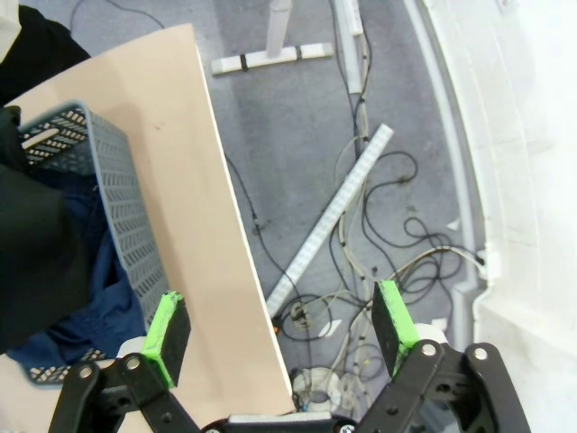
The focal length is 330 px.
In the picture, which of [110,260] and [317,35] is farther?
[317,35]

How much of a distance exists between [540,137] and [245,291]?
1.068 meters

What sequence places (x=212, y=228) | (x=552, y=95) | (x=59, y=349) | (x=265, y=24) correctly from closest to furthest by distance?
1. (x=59, y=349)
2. (x=212, y=228)
3. (x=552, y=95)
4. (x=265, y=24)

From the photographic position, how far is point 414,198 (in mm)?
1371

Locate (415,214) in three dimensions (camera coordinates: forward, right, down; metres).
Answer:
(1.380, 0.553, -0.047)

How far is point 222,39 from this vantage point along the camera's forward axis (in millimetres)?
1230

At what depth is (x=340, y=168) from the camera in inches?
52.33

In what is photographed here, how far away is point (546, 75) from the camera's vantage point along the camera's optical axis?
730 mm

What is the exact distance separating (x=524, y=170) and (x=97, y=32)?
1881mm

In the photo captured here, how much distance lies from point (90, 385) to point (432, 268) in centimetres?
151.8

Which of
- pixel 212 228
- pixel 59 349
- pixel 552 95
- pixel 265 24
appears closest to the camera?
pixel 59 349

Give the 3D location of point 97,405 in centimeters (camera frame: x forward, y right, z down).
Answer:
(9.2, -6.9, 6.5)

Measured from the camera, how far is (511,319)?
3.591ft

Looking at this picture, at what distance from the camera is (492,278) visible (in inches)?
51.32

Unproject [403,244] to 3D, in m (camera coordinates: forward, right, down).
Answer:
(1.388, 0.500, 0.087)

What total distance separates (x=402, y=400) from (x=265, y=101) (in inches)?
51.63

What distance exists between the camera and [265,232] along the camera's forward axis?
1324mm

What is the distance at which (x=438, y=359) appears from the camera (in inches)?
4.06

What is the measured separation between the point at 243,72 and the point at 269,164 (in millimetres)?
401

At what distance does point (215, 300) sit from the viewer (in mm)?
434

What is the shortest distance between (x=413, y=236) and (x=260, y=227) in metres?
0.668

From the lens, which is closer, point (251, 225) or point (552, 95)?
point (552, 95)

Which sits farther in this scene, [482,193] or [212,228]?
[482,193]
